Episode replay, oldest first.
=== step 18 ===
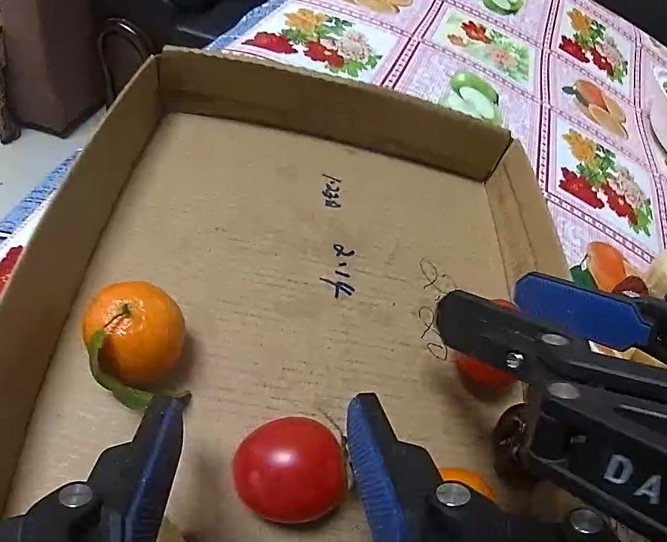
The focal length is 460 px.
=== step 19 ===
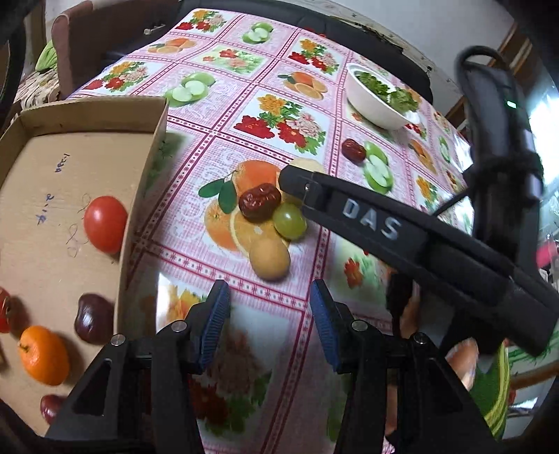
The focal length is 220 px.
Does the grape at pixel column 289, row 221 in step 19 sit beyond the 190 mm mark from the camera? Nope
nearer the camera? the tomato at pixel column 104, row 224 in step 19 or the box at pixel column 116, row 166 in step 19 The tomato
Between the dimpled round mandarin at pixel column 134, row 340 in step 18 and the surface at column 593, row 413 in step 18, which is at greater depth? The dimpled round mandarin at pixel column 134, row 340 in step 18
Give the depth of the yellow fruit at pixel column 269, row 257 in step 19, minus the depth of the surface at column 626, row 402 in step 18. 52 mm
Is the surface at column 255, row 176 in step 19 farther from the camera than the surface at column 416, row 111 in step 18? Nope
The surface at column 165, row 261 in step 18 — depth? 182 mm
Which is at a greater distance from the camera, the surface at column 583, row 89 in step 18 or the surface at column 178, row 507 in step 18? The surface at column 583, row 89 in step 18
